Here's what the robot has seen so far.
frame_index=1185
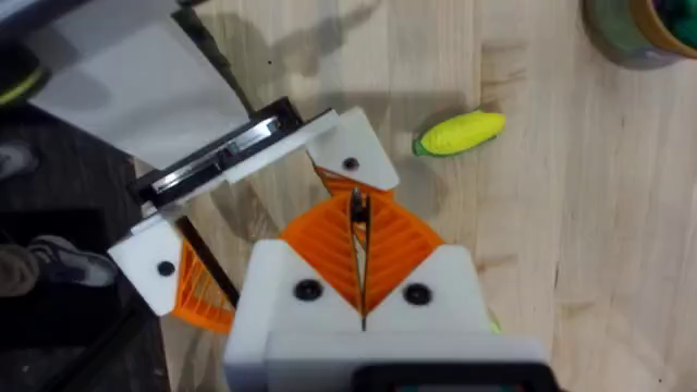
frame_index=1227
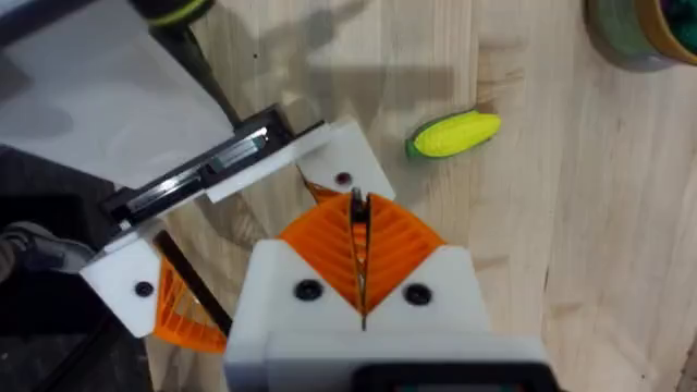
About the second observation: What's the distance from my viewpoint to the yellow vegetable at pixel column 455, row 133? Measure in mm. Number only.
366
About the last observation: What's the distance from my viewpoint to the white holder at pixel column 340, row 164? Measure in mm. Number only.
222
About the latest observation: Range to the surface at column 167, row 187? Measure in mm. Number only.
201
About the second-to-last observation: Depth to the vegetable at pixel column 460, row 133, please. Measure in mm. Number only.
380
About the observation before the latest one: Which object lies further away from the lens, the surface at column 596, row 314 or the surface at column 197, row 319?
surface at column 596, row 314
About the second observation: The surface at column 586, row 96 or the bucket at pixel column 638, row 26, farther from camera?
surface at column 586, row 96
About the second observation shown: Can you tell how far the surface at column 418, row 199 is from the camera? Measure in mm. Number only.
411
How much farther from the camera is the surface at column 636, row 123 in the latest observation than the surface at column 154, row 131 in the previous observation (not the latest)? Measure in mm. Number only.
217
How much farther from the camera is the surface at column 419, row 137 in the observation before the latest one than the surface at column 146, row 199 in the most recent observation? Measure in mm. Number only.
194
